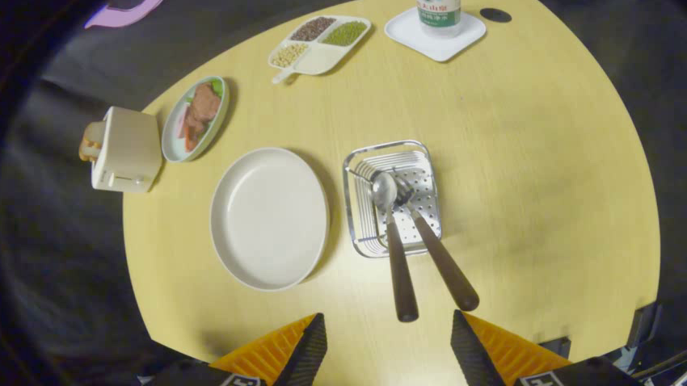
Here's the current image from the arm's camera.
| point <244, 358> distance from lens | 0.087 meters |
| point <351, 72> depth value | 0.362 meters |
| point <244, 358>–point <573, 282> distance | 0.343 meters |
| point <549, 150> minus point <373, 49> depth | -0.105 meters |
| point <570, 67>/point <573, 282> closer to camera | Point <573, 282> |
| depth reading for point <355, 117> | 0.346 meters |
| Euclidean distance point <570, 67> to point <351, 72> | 0.343 meters |
